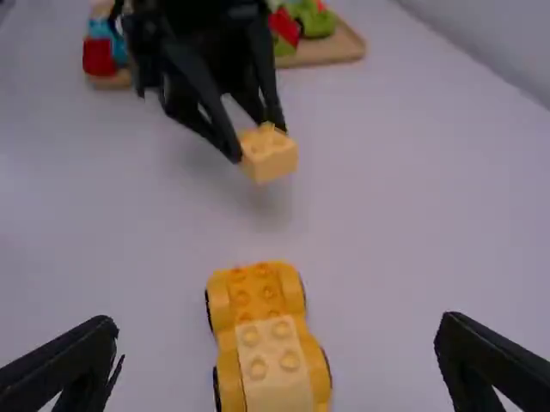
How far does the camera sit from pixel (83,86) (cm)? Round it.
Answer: 40 cm
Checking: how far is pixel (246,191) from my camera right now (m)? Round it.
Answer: 0.29 m
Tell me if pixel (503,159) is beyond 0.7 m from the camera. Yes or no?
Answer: No
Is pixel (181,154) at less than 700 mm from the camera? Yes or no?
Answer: Yes
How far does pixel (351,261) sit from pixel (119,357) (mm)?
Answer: 166 mm
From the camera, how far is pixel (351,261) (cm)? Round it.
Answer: 25 cm
